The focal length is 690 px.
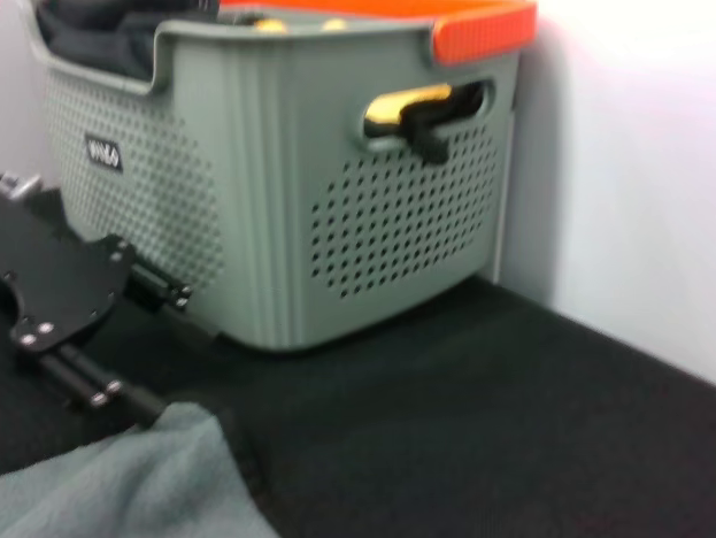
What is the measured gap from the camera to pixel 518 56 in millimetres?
474

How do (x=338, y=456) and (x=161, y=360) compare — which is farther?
(x=161, y=360)

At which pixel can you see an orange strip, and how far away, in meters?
[482, 32], 0.412 meters

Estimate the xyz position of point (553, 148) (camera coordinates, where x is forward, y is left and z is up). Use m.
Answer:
(0.517, -0.145, 0.089)

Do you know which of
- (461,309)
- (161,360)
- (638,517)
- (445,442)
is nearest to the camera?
(638,517)

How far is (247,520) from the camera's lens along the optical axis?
314mm

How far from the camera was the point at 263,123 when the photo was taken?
36.1 cm

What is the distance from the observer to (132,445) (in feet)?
1.090

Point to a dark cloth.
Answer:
[97, 28]

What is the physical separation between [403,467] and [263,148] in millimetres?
180

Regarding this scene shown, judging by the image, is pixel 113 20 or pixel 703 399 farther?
pixel 113 20

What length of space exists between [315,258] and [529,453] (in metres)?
0.162

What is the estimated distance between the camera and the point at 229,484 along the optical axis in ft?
1.078

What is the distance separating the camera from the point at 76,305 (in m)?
0.326

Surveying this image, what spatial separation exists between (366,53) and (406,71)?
32 mm

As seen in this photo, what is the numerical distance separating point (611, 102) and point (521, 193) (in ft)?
0.343

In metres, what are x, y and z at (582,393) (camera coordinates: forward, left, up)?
(0.412, -0.132, -0.074)

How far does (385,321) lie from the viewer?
1.584ft

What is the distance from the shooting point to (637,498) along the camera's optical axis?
0.335 meters
